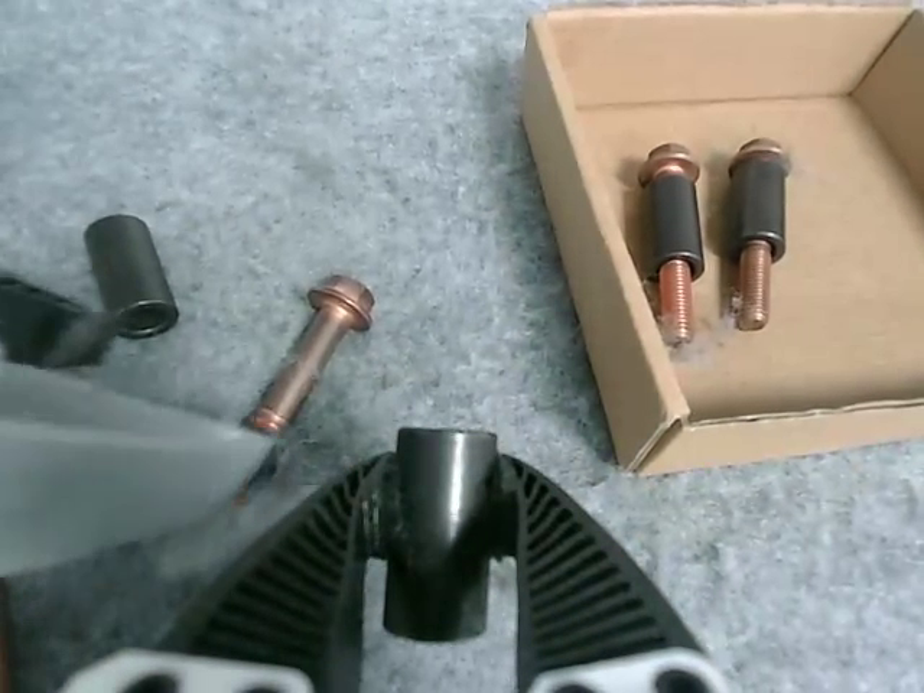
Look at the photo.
Q: How long is the short dark metal sleeve seen at (126, 266) at its longest point? Round it.
A: Roughly 0.04 m.
Q: Camera-wise, the copper bolt seen at (341, 302) or the cardboard box seen at (624, 80), which is closer?
A: The copper bolt.
